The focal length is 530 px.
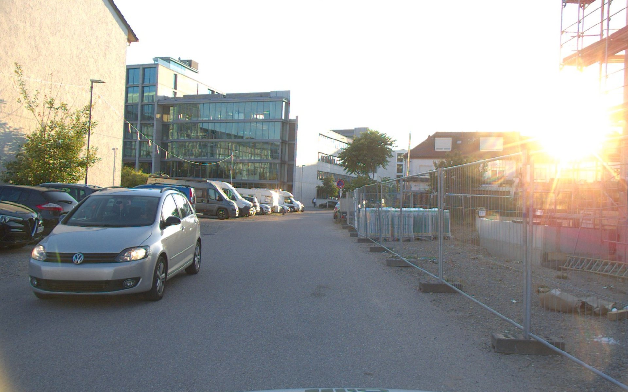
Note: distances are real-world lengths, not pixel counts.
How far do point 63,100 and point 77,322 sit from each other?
21.8m

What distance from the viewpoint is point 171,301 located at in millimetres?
7638

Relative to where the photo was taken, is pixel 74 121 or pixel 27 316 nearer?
pixel 27 316

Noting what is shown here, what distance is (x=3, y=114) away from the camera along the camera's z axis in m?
21.9

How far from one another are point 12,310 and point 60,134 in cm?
1705

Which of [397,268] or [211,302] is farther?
[397,268]

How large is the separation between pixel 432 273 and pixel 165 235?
5.67 m

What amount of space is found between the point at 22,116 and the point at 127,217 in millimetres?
16670

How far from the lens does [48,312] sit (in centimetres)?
678

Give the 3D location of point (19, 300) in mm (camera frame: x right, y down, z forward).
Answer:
(-4240, 1456, 7462)

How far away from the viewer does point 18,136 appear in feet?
74.3

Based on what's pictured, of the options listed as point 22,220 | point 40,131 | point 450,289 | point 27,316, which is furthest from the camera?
point 40,131

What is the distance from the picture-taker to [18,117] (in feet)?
74.2

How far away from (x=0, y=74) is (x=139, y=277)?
18.6m

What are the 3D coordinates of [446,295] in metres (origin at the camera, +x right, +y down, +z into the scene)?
(2.05, 1.57, 8.49)

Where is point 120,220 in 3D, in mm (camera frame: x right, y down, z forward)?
(-3578, 469, 9525)

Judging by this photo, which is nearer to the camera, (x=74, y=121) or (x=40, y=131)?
(x=40, y=131)

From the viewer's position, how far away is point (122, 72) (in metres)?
29.6

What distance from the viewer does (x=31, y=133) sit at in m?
23.4

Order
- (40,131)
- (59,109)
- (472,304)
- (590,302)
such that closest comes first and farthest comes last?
1. (590,302)
2. (472,304)
3. (40,131)
4. (59,109)

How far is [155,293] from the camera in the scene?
7688 millimetres

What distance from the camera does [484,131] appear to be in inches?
2255

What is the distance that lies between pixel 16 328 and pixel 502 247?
17379 mm
